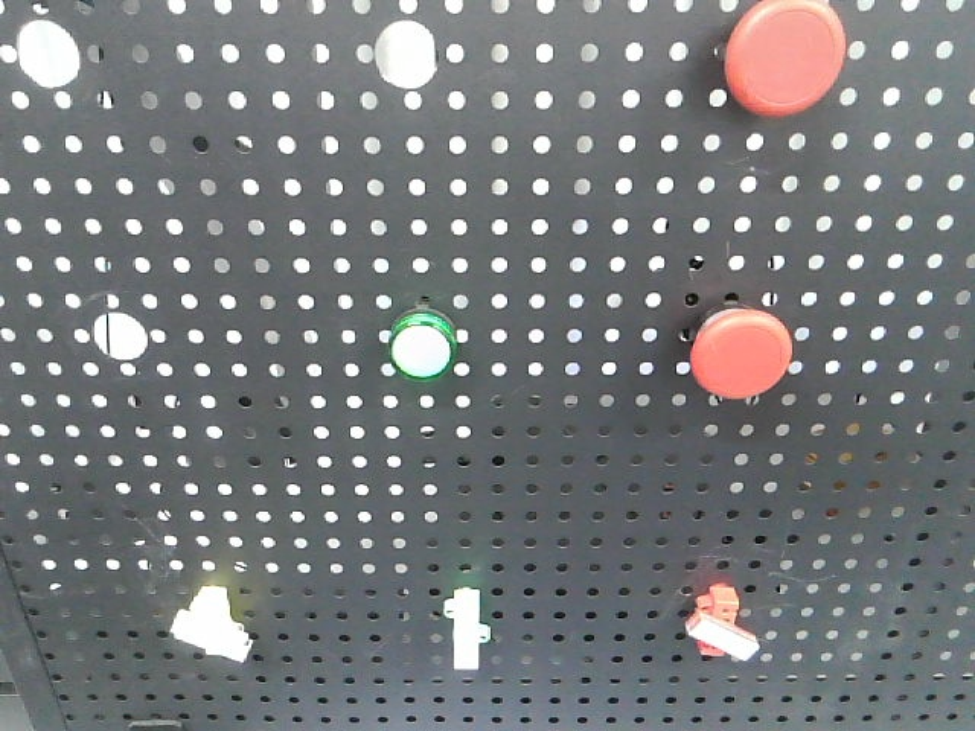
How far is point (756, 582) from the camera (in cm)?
37.8
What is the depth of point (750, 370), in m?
0.297
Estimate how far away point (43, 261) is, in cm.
30.0
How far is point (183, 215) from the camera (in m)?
0.292
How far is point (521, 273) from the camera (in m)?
0.302
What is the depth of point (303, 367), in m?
0.320
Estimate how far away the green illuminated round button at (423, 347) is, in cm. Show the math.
Endpoints: (390, 347), (456, 347)
Physical span: about 2.6 cm
Span in pixels = 456 - 390 = 66 px
Focal length: about 750 px
Depth = focal length * physical span / span in pixels = 750 * 2.6 / 66 = 29.5 cm
